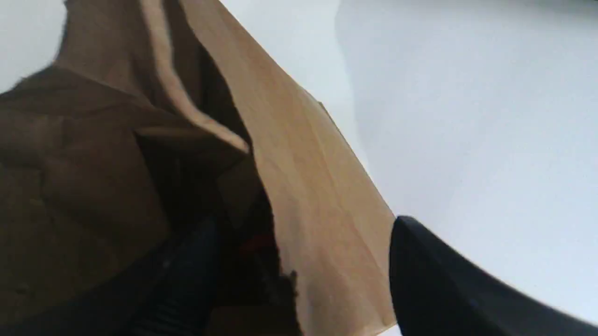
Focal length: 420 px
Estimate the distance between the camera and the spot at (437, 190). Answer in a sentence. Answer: The spot at (437, 190) is at a depth of 370 millimetres.
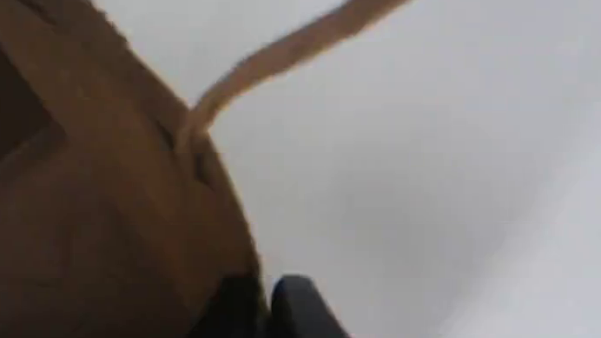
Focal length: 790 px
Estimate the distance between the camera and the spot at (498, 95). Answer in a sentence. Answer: The spot at (498, 95) is at a depth of 310 millimetres.
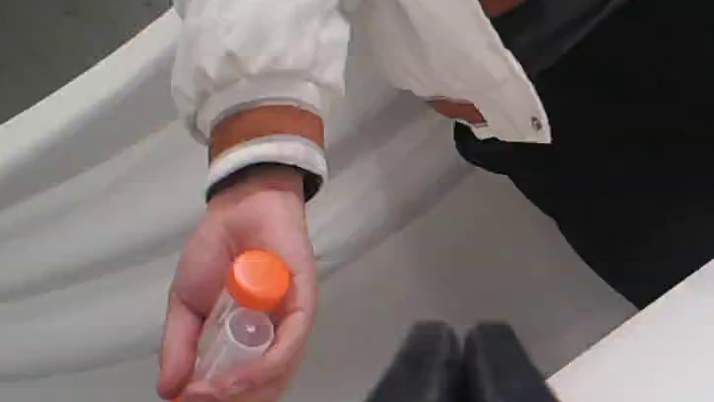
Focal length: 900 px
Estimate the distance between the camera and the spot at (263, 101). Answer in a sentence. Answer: The spot at (263, 101) is at a depth of 498 millimetres.
